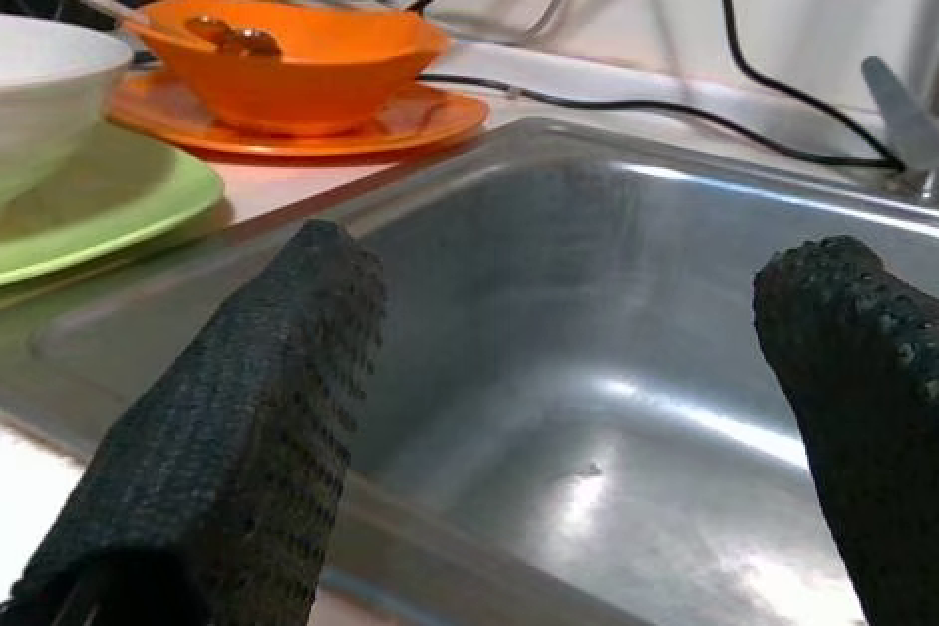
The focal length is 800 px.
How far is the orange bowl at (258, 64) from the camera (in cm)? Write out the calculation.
Actual size ≈ 13.2 cm
Endpoints: (155, 54), (411, 79)
Size in pixels = √((411 - 155)² + (79 - 54)²) = 257 px
Distance from the camera = focal length × actual size / size in pixels = 800 × 13.2 / 257 = 41.1 cm
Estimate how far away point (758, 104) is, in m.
0.564
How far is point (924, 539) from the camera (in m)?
0.068
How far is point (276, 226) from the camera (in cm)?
34.0
